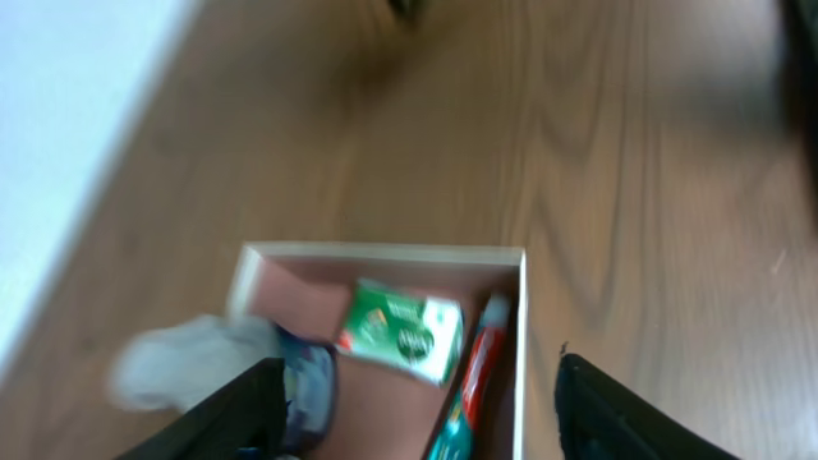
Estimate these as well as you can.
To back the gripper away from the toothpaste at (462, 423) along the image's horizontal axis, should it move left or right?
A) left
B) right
A)
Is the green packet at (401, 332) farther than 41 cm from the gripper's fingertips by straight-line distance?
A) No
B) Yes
A)
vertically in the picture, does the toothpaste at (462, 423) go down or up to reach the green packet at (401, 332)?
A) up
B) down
A)
